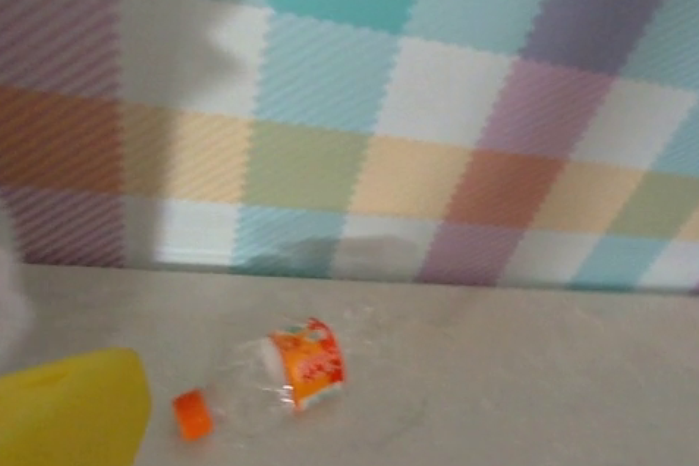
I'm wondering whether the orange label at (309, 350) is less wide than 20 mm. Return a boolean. false
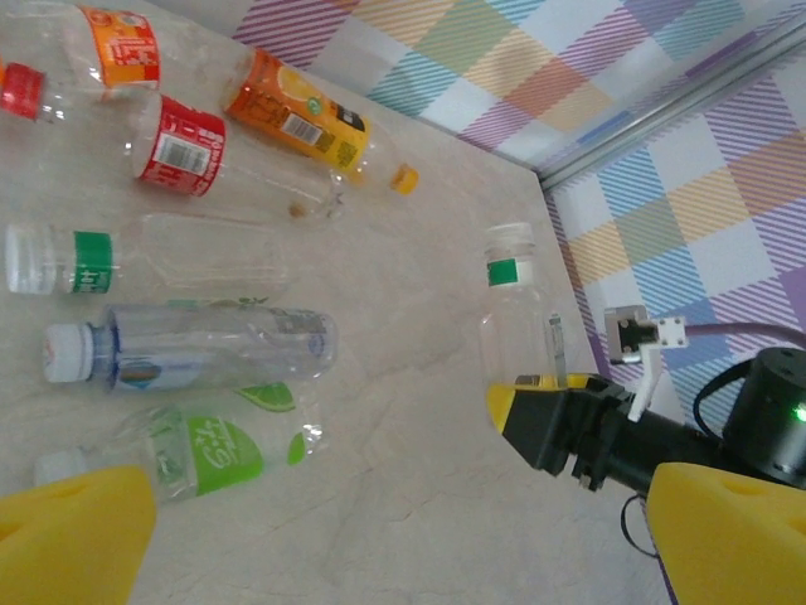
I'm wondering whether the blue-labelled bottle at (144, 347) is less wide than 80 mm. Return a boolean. true
